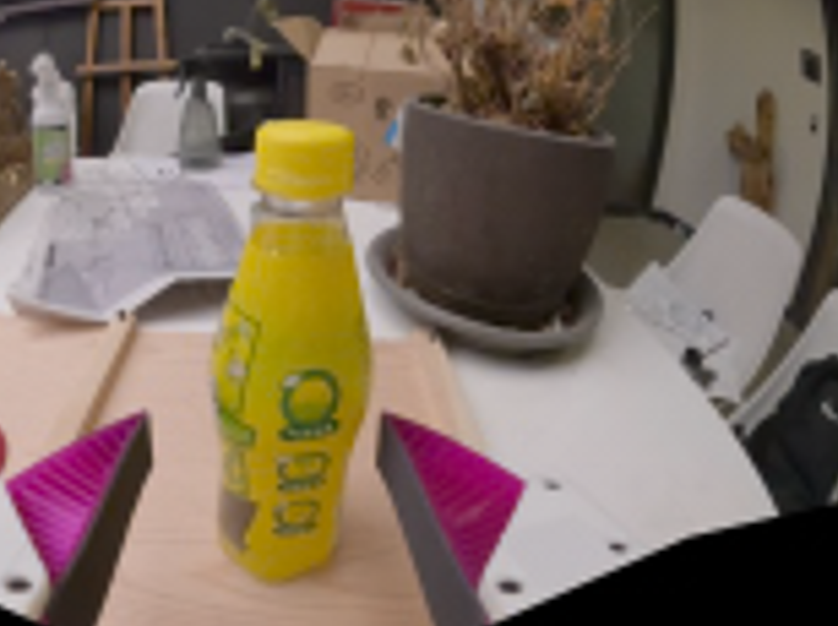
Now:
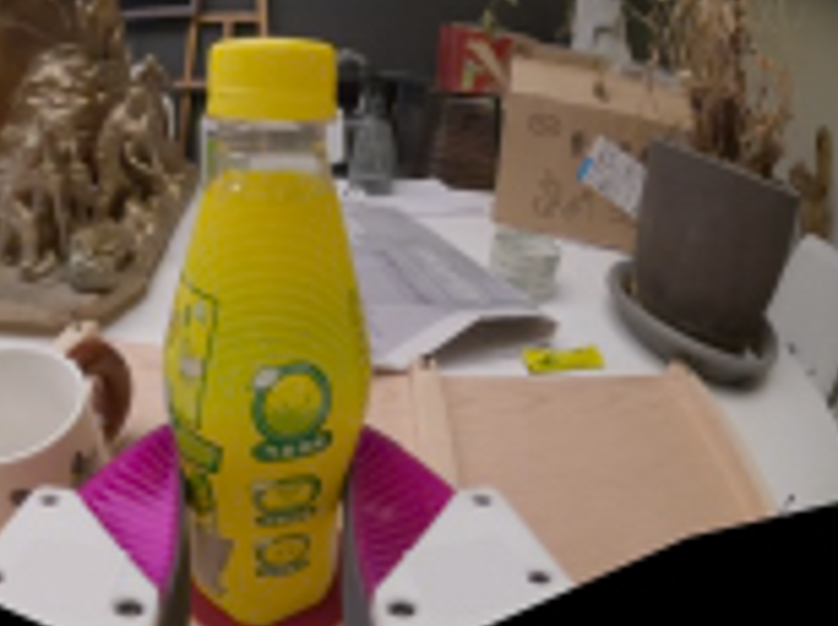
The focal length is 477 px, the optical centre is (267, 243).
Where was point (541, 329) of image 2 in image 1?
hidden
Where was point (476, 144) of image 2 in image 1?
hidden
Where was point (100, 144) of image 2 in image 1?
out of view
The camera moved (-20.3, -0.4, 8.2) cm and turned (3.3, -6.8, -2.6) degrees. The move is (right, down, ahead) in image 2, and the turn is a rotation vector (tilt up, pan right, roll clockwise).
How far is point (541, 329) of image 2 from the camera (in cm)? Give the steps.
Same point in image 1: hidden, so can't triangulate
Depth by eye ≈ 41.2 cm
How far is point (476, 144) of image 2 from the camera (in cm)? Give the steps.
Same point in image 1: hidden, so can't triangulate
Depth by eye ≈ 194.2 cm
